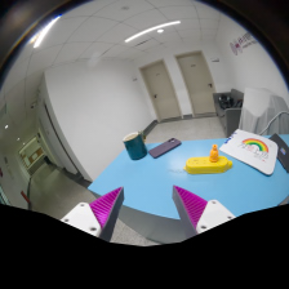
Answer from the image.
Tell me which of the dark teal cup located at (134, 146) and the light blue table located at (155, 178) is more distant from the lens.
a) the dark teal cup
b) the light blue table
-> a) the dark teal cup
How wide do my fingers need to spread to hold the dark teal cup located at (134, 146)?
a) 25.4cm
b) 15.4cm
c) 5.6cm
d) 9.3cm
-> d) 9.3cm
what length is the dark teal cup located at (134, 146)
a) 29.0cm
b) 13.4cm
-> b) 13.4cm
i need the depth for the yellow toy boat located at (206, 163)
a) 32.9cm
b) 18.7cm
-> a) 32.9cm
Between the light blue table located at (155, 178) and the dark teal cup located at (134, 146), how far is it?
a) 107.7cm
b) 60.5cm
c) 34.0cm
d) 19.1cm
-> d) 19.1cm
